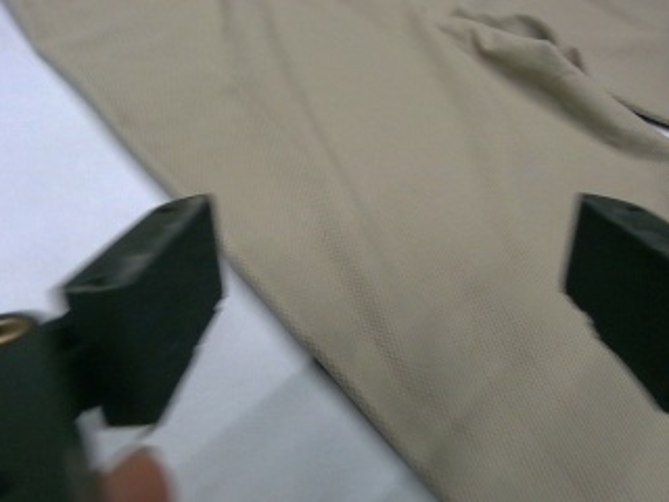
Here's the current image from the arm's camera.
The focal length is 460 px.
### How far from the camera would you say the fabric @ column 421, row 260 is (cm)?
15.0cm.

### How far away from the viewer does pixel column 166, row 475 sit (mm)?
110mm.

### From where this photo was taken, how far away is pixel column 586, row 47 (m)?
0.245m.

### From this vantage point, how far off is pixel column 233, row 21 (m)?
0.241m.

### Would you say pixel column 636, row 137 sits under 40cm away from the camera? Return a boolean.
True

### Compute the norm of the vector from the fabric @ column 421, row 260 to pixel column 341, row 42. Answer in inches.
5.5in.

